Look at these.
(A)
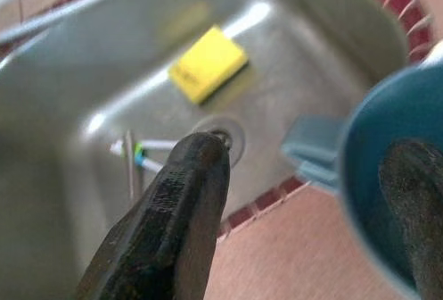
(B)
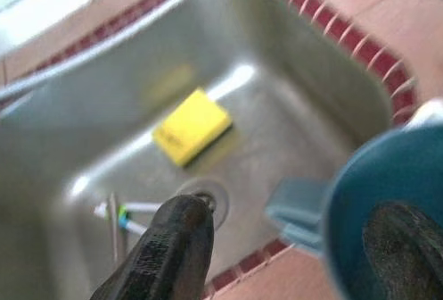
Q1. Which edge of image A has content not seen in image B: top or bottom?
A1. bottom

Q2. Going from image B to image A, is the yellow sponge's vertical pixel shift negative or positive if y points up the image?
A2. positive

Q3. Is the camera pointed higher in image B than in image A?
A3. yes

